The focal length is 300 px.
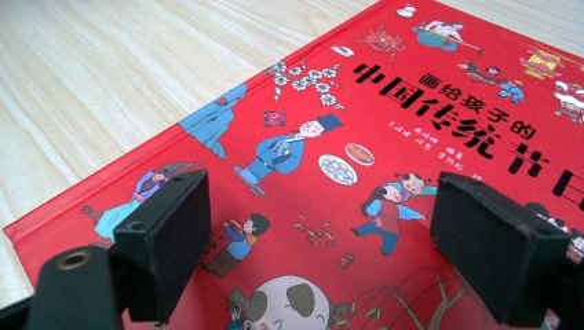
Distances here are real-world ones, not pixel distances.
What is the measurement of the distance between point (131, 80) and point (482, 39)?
0.196 meters

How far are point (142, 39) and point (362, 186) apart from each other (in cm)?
16.4

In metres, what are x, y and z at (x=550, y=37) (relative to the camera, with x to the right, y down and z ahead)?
(0.163, -0.080, 0.187)

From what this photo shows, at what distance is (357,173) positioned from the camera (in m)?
0.115

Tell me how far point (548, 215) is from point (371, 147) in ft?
0.217

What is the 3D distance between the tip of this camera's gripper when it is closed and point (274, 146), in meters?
0.024

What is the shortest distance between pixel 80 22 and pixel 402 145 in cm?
21.7

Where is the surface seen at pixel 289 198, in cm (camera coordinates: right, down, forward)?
(-0.1, 1.2, 10.9)

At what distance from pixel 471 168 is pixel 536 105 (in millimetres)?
55

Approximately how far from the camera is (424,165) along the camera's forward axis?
0.117 metres

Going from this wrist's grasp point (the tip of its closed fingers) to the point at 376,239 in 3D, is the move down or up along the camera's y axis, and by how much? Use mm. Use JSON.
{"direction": "down", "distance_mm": 19}

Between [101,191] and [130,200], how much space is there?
0.49 inches

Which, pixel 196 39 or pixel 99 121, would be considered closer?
pixel 99 121

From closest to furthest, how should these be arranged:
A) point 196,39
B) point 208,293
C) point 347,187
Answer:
point 208,293 → point 347,187 → point 196,39

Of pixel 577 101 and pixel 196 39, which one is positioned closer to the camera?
pixel 577 101

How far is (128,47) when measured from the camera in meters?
0.180

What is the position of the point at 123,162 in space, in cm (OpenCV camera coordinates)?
(-6.7, -0.1, 11.9)

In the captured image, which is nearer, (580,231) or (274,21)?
(580,231)

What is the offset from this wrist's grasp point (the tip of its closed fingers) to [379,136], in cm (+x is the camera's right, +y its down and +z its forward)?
(2.8, -1.8, 1.3)

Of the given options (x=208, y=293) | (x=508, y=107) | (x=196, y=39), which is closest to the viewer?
(x=208, y=293)

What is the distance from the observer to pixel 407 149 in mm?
122

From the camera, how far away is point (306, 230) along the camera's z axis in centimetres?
10.2

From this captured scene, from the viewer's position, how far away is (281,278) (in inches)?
3.66

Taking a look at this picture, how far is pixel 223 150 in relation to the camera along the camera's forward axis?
0.122 meters

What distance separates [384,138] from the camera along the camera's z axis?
0.125m

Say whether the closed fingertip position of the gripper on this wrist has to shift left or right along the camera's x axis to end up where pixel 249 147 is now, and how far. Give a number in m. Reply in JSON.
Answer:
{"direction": "left", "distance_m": 0.026}

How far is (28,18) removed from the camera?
0.651ft
